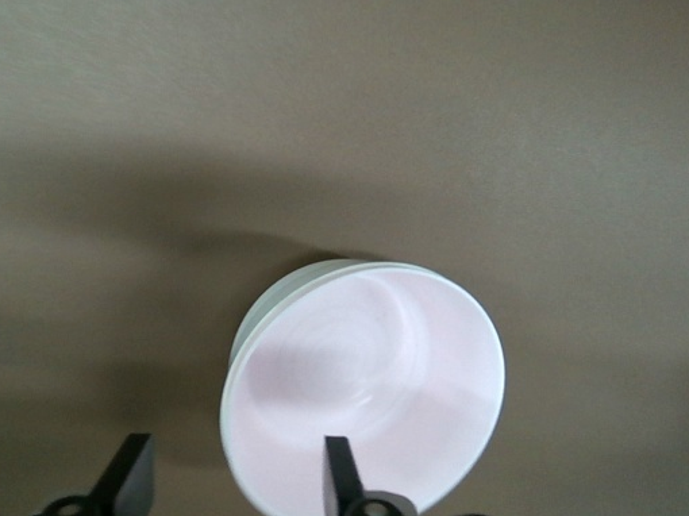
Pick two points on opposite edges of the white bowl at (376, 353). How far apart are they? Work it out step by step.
Actual size ~ 12.5 cm
Opposite edges: (220, 422), (502, 355)
Size in the image = sqrt((502 - 220)**2 + (422 - 355)**2) = 290 px
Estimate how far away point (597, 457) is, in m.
0.335
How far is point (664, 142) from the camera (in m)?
0.271
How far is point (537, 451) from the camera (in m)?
0.320
